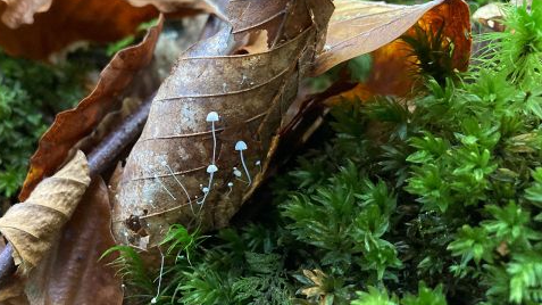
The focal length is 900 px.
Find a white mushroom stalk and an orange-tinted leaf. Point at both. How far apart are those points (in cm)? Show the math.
White mushroom stalk: pixel (243, 163), depth ~ 18.5 cm
Orange-tinted leaf: pixel (90, 108), depth ~ 20.8 cm
Difference across the image ~ 3.7 cm
Depth difference = 20.8 - 18.5 = 2.3 cm
Total distance = sqrt(difference across the image**2 + depth difference**2) = sqrt(3.7**2 + 2.3**2) = 4.4 cm
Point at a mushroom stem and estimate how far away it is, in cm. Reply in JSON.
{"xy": [180, 184], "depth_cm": 18.6}
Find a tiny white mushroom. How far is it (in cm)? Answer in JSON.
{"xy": [213, 121], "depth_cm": 18.2}
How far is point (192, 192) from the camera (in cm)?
18.6
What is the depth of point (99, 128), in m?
0.213
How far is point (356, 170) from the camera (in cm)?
18.1
